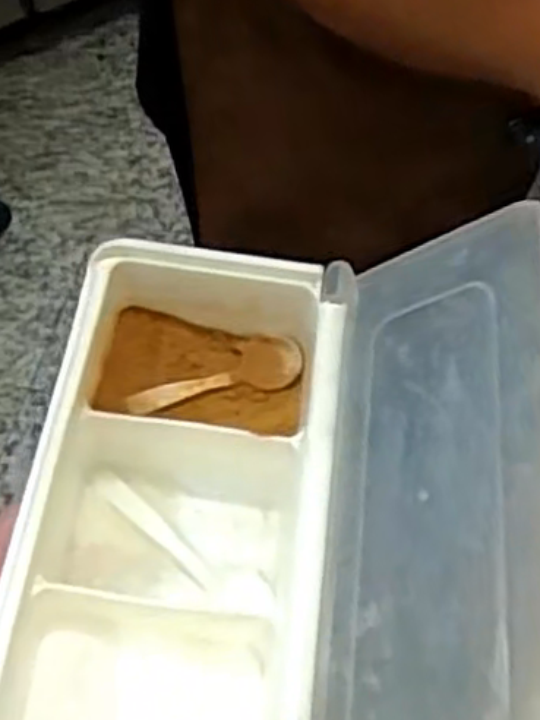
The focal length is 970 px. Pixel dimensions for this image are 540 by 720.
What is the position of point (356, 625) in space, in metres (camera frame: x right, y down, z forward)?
(0.031, 0.092, 0.359)

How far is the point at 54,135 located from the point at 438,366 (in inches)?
71.94

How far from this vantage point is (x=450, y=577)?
1.105 ft

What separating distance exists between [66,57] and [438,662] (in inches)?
83.36

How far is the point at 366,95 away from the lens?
0.619 m

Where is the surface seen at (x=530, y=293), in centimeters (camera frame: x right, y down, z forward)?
(9.7, -2.5, 35.7)

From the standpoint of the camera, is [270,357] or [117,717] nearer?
[117,717]

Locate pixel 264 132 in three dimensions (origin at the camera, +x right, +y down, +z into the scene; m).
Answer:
(-0.004, -0.162, 0.675)

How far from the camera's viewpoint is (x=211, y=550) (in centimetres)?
44.9

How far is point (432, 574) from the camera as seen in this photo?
13.47 inches

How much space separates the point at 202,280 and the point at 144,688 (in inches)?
6.68

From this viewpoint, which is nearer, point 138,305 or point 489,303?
point 489,303

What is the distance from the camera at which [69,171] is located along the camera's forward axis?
199.0 cm

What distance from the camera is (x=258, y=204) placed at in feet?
2.371

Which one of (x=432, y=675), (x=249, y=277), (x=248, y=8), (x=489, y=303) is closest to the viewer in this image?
(x=432, y=675)

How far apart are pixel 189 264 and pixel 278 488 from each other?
110mm

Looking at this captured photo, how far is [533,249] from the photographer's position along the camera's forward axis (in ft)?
1.198

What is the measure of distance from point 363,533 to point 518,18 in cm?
32.1

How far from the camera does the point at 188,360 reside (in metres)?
0.465

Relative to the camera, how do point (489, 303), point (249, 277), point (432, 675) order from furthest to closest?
point (249, 277)
point (489, 303)
point (432, 675)

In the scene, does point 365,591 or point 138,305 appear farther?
point 138,305

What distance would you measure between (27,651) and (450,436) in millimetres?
184

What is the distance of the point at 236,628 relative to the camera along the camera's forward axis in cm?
42.1
